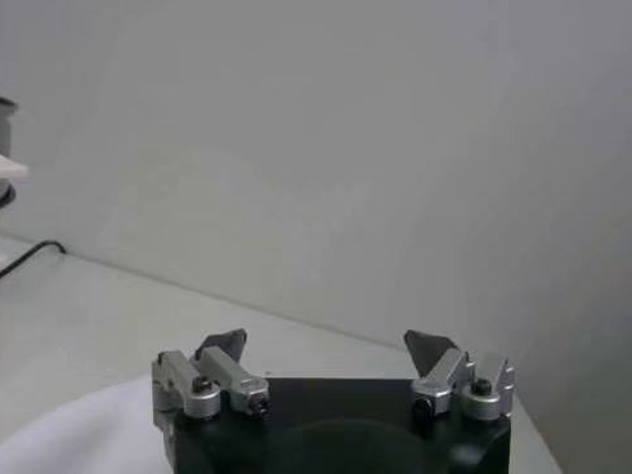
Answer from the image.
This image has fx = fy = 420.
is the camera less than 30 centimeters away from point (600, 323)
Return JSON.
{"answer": false}

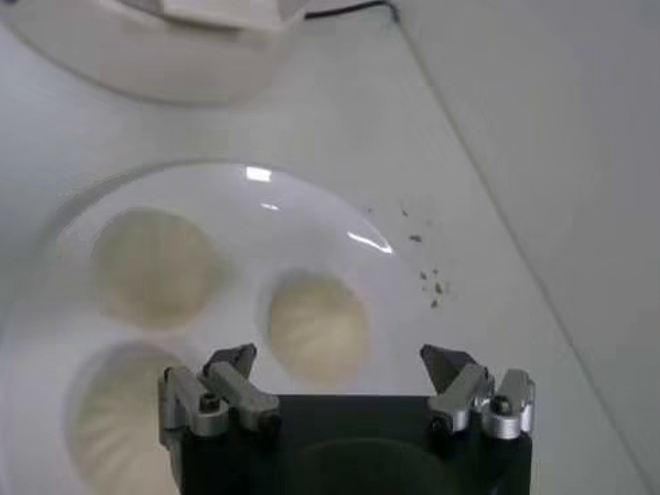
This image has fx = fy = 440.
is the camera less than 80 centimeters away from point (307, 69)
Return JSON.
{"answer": true}

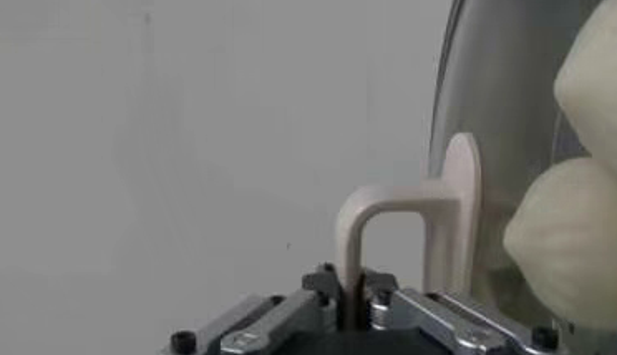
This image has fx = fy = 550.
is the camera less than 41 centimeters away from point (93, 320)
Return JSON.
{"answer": false}

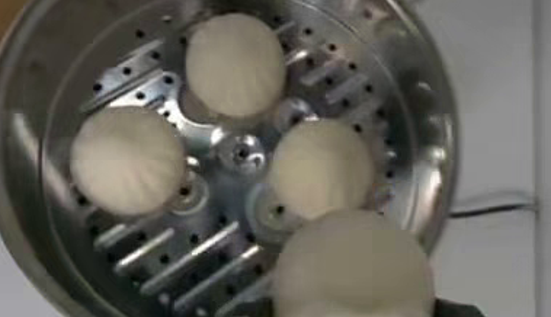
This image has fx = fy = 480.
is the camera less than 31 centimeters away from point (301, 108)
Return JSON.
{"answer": false}

